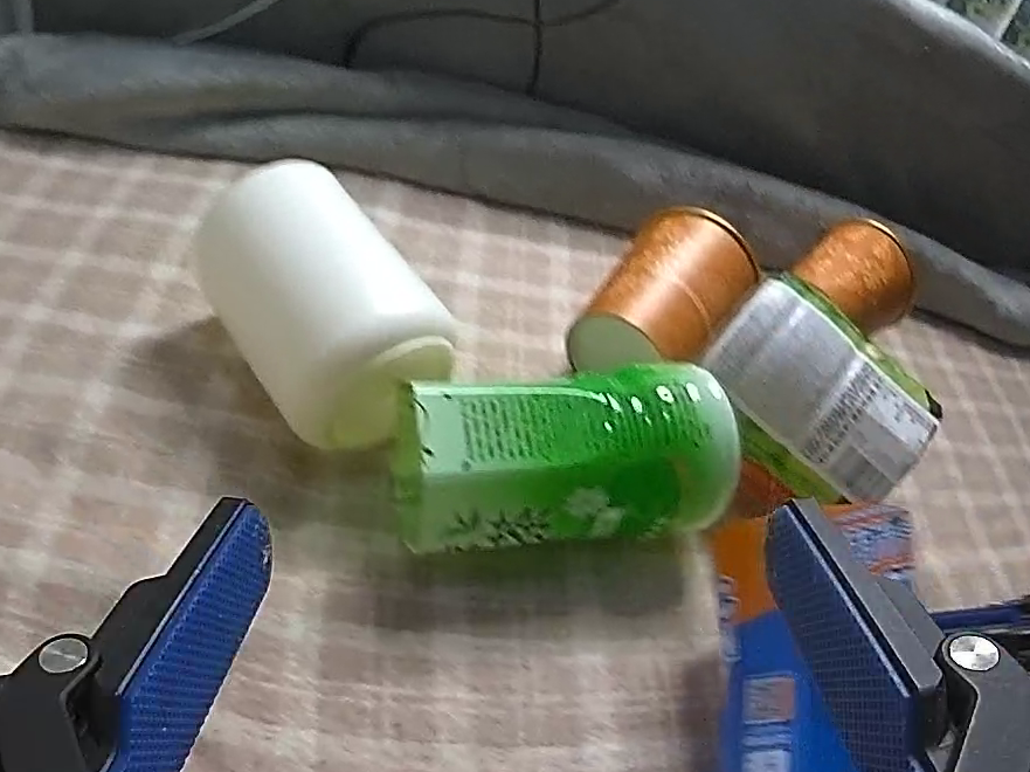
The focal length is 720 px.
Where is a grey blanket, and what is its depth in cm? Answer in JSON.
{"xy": [768, 84], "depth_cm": 42.5}
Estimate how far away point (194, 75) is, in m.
0.362
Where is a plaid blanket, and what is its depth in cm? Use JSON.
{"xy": [444, 771], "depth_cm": 18.7}
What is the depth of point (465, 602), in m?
0.235
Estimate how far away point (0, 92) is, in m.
0.326
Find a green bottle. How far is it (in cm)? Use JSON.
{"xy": [633, 449], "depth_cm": 23.5}
